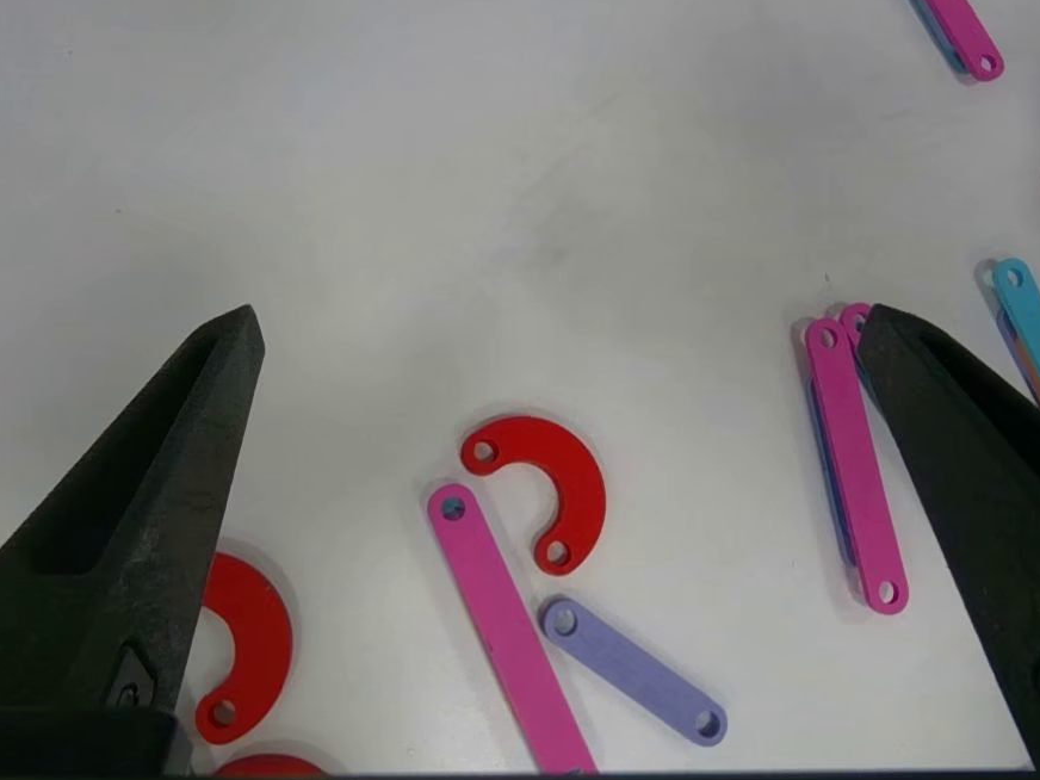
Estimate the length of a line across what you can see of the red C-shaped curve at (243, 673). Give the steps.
True span ≈ 5.9 cm
Endpoints: (239, 736), (252, 567)
Apparent span = √((252 − 239)² + (736 − 567)²) = 169 px
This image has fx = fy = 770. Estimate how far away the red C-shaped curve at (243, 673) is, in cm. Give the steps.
Distance = focal length × true span / apparent span = 770 × 5.9 / 169 = 26.9 cm
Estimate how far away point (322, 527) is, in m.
0.301
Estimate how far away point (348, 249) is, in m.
0.327
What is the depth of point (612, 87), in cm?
36.7
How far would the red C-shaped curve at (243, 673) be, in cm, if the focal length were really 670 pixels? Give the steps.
Distance = focal length × true span / apparent span = 670 × 5.9 / 169 = 23.4 cm
